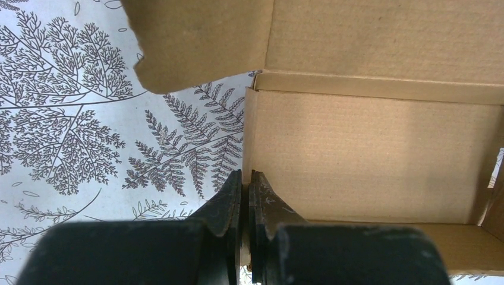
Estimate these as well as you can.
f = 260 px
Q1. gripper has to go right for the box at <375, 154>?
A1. Yes

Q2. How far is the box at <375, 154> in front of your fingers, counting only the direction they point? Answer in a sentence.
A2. In the pointing direction, the distance still to close between the jaws and the box at <375, 154> is 0.025 meters.

